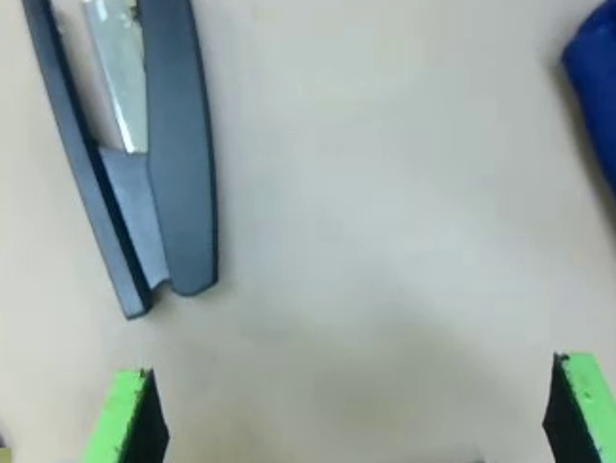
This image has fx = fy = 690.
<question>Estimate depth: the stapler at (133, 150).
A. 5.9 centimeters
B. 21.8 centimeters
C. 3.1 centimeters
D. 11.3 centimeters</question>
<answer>B</answer>
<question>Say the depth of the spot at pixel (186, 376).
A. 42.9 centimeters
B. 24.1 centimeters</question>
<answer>B</answer>
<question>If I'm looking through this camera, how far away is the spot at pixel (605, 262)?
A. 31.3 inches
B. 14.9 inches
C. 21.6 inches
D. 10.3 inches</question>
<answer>D</answer>
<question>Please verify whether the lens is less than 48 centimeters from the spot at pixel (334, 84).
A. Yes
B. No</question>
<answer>A</answer>
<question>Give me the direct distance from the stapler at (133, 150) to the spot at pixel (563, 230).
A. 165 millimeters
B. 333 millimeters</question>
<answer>A</answer>
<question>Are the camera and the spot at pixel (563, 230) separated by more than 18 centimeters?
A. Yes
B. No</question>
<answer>A</answer>
